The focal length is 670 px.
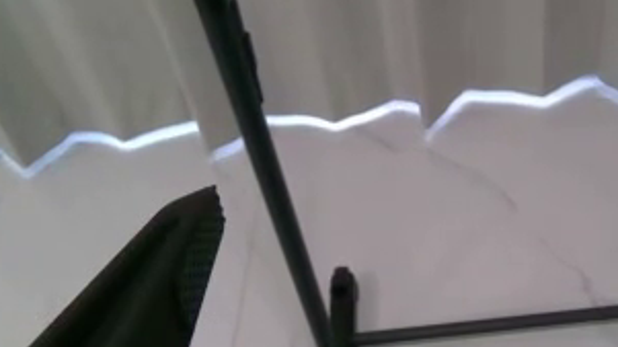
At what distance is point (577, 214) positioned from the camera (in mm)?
1040

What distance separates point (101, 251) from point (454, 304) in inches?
24.36

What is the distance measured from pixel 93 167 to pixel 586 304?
3.206ft

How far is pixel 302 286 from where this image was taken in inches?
27.09

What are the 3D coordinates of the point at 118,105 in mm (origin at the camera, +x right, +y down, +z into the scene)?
(-361, -128, 1394)

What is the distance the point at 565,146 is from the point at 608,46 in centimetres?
21.9

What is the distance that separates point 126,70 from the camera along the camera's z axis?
134.3cm

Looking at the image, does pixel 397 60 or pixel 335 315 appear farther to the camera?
pixel 397 60

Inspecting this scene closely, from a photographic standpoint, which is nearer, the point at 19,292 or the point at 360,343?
the point at 360,343

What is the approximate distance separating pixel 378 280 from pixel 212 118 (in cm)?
50.3

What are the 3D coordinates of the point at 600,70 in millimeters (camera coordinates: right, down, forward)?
(575, -205, 1249)

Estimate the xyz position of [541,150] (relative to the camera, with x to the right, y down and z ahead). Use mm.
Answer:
(430, -43, 1181)

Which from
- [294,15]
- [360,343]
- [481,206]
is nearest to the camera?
[360,343]

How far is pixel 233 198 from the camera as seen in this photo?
1231 millimetres

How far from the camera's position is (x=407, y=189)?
117.2cm

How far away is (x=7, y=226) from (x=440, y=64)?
0.850 meters

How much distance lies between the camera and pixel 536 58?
1.225m

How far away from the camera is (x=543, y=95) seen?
1.271 m

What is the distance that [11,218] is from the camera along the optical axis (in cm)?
133.0

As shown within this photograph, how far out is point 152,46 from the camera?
129.7cm

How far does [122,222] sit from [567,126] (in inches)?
33.06

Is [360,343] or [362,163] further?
[362,163]

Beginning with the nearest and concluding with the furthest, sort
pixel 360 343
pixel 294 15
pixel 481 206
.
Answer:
pixel 360 343 < pixel 481 206 < pixel 294 15
